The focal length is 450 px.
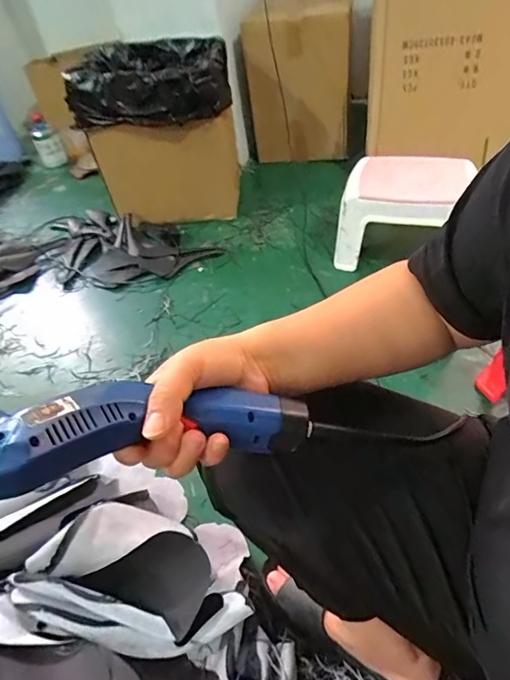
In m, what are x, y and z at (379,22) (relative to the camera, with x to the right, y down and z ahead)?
(0.337, -0.856, 1.203)

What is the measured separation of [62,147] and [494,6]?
142.9cm

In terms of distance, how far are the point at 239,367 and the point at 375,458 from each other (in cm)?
14.9

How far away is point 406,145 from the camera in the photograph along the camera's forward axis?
1.261 meters

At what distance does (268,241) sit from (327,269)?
0.686 ft

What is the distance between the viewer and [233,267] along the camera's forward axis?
1.225 metres

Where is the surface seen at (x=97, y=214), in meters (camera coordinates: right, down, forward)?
(-0.487, -0.388, 1.381)

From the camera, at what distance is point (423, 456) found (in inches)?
14.90

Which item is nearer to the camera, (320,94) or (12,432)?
(12,432)

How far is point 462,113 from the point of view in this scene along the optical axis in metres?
1.205

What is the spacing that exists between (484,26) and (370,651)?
1370mm

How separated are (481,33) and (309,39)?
0.520m

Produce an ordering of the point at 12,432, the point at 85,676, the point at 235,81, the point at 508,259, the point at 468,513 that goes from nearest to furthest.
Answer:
the point at 12,432 → the point at 508,259 → the point at 468,513 → the point at 85,676 → the point at 235,81

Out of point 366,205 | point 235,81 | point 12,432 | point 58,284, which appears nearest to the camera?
point 12,432

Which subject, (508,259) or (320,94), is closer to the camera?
(508,259)

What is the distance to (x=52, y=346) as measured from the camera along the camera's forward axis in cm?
107.5

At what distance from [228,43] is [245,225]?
1.767ft

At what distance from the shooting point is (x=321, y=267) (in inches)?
46.47

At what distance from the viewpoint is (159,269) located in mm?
1209

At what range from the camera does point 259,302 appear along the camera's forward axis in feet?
3.626

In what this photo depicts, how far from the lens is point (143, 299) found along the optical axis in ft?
3.790

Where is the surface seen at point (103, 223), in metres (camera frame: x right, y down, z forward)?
(-0.467, -0.359, 1.376)

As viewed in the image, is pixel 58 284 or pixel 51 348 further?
pixel 58 284
